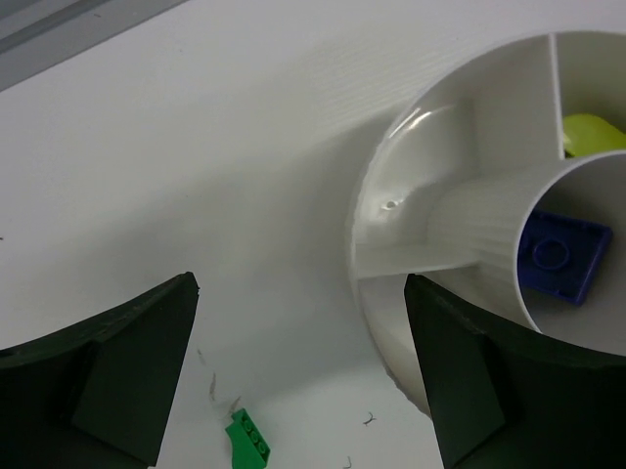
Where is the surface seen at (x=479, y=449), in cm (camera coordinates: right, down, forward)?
(3.6, 4.8, 8.4)

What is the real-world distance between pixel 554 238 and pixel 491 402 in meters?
0.098

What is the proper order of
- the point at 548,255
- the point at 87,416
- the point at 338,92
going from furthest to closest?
the point at 338,92 > the point at 548,255 > the point at 87,416

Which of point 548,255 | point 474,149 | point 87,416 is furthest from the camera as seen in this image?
point 474,149

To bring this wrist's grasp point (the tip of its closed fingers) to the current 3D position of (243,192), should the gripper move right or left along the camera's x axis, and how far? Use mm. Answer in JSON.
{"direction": "left", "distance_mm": 36}

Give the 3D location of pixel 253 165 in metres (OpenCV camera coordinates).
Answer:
(-0.036, -0.040, 0.223)

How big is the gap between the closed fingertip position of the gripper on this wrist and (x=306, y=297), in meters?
0.080

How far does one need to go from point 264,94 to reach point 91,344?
17.5 centimetres

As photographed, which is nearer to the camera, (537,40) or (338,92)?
(537,40)

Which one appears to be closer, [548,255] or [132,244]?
[548,255]

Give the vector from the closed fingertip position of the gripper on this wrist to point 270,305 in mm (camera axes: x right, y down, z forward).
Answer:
(-21, 23, 79)

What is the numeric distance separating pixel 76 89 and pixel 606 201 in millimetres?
271

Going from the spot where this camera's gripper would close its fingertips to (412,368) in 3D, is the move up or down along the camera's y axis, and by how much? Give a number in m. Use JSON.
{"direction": "down", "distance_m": 0.034}

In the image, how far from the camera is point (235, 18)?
0.218 meters

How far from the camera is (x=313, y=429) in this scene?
23.3 centimetres

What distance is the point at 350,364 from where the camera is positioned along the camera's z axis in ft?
0.752

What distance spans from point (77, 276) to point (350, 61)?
20.6 cm

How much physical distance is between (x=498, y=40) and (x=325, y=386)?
0.736ft

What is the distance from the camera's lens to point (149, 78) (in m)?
0.221

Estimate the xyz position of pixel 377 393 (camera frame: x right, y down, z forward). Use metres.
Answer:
(0.036, 0.095, 0.230)

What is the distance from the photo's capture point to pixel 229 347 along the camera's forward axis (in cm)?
23.1

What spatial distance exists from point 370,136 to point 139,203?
14.1cm

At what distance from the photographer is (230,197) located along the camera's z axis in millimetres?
225

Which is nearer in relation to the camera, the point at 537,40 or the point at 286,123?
the point at 537,40

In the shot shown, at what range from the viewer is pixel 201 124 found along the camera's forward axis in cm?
22.2

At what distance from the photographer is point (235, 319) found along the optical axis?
229 mm

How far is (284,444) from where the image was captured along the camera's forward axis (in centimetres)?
23.4
